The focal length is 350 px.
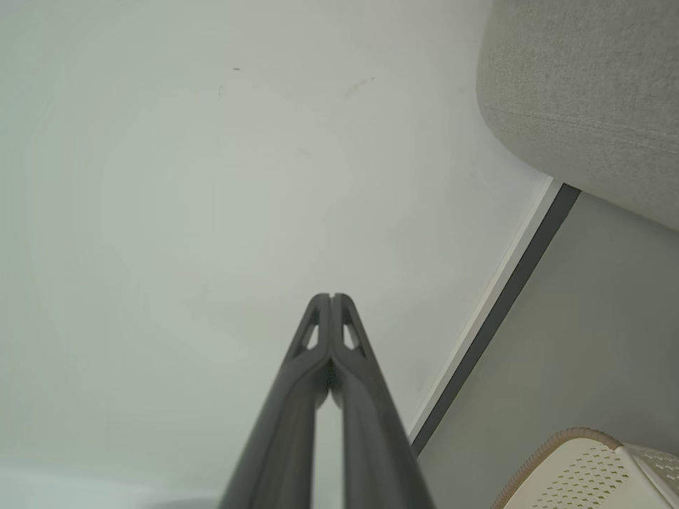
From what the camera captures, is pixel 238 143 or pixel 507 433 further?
pixel 507 433

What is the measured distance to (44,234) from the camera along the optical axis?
54.6cm

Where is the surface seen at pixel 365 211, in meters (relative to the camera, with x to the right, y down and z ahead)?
(0.042, -0.072, 0.591)

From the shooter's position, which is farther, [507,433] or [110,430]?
[110,430]

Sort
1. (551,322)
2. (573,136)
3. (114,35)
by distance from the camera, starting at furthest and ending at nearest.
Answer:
1. (551,322)
2. (114,35)
3. (573,136)

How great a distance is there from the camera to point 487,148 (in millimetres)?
569

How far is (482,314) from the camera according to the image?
70.6 centimetres

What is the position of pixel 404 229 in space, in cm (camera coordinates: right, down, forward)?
(11.2, -4.4, 61.3)

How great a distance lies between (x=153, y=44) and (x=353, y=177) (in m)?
0.32

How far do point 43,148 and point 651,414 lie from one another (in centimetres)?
91.2

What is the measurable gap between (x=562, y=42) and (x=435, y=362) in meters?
0.65

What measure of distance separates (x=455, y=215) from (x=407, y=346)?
29.6 cm

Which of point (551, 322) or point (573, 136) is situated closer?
point (573, 136)

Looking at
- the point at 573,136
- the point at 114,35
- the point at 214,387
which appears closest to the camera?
the point at 573,136

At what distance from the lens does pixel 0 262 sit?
1.822 feet

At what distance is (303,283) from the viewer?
639mm

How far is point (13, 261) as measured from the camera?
558mm

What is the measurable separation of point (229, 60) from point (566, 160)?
425 millimetres

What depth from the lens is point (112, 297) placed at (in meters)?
0.61

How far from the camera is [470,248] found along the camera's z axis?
646mm

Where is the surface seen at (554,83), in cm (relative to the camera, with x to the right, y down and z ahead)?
(15.6, -12.5, 25.8)

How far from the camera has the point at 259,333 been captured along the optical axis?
67.7 centimetres

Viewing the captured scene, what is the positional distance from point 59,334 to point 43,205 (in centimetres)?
25.9
